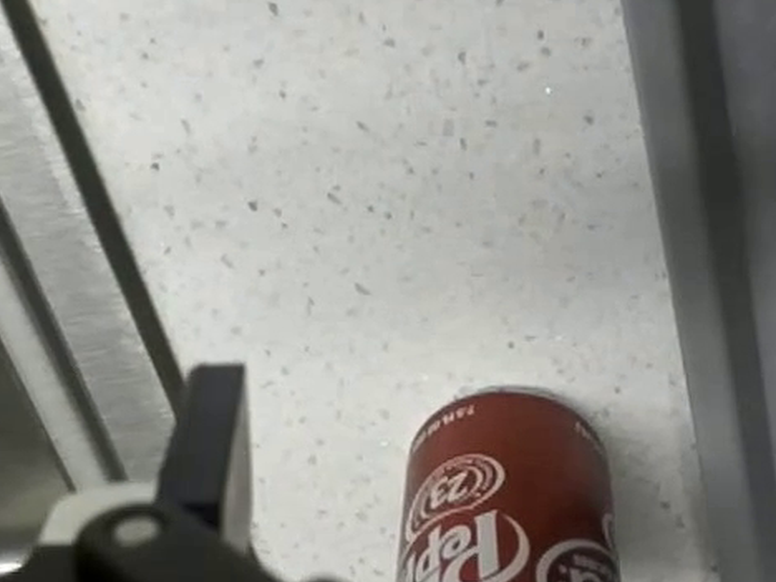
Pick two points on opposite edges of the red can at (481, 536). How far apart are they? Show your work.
Physical size: about 5.3 cm
Endpoints: (399, 545), (611, 523)
Apparent size = sqrt((611 - 399)^2 + (545 - 523)^2) = 213 px
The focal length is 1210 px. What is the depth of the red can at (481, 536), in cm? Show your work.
Distance = focal length * physical size / apparent size = 1210 * 5.3 / 213 = 30.1 cm
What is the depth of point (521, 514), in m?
0.292
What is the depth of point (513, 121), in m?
0.298
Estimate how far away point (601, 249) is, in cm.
31.4
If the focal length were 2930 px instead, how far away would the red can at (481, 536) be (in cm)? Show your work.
Distance = focal length * physical size / apparent size = 2930 * 5.3 / 213 = 72.9 cm
